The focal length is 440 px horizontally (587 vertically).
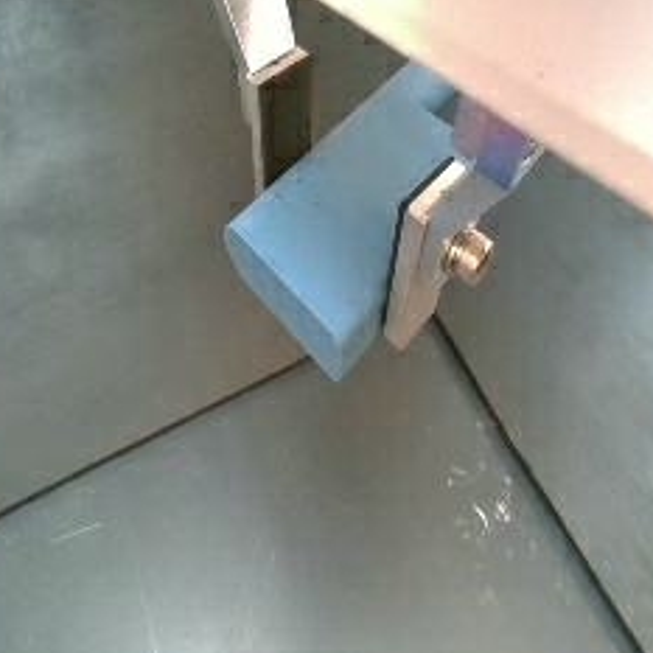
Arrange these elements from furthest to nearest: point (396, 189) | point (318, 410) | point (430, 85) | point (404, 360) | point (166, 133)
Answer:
point (404, 360), point (318, 410), point (166, 133), point (430, 85), point (396, 189)

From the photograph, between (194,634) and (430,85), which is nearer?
(430,85)

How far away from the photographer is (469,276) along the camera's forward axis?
111mm

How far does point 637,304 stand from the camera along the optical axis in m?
0.279

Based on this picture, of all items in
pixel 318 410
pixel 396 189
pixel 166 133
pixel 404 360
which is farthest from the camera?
pixel 404 360

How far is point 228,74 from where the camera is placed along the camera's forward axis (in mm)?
279

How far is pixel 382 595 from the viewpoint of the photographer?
0.871 ft

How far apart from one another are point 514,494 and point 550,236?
0.137 meters

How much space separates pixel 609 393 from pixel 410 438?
0.126 metres

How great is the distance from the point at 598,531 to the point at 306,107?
0.261m

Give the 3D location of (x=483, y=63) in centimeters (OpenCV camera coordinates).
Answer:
(2.4, -3.1, 6.9)

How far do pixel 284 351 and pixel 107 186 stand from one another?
141 millimetres

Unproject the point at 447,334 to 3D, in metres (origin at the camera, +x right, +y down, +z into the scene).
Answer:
(0.096, 0.005, 0.355)

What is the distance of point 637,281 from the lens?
0.919 ft

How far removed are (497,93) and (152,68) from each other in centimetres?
24.9

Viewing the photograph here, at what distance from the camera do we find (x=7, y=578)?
0.251 meters

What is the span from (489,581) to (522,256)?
169 millimetres

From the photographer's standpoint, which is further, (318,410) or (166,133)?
(318,410)

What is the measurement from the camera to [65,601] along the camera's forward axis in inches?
9.79

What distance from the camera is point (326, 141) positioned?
0.524 feet

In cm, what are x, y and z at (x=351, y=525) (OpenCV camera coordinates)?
(1.6, 9.7, 28.3)

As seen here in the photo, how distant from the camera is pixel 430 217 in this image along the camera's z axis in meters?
0.111

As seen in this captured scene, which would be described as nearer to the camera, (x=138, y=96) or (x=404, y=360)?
(x=138, y=96)
